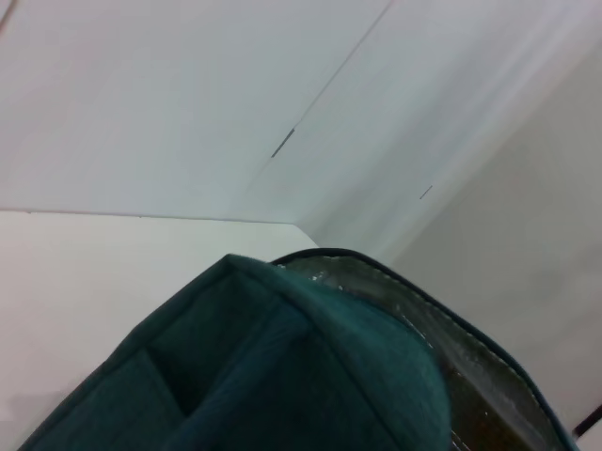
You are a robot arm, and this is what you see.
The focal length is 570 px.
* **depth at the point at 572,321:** 172 cm.
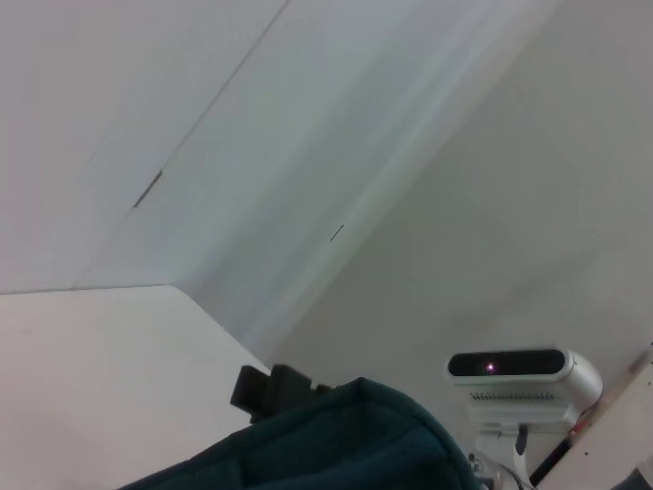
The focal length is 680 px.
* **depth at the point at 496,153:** 181 cm.
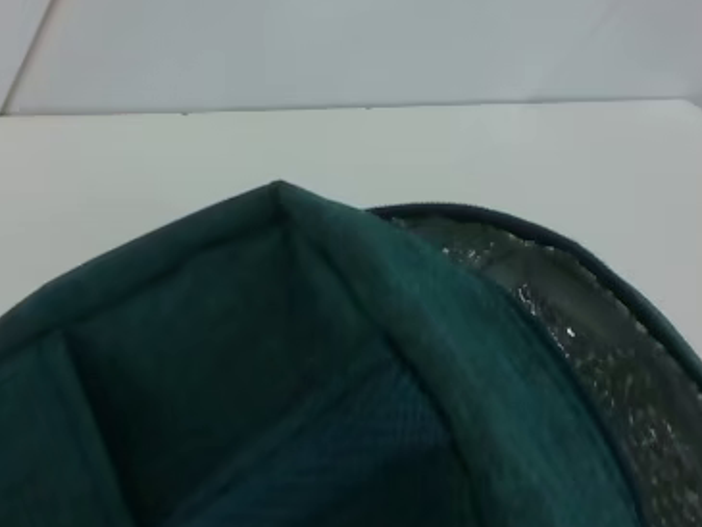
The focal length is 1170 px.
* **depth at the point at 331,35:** 58 cm.
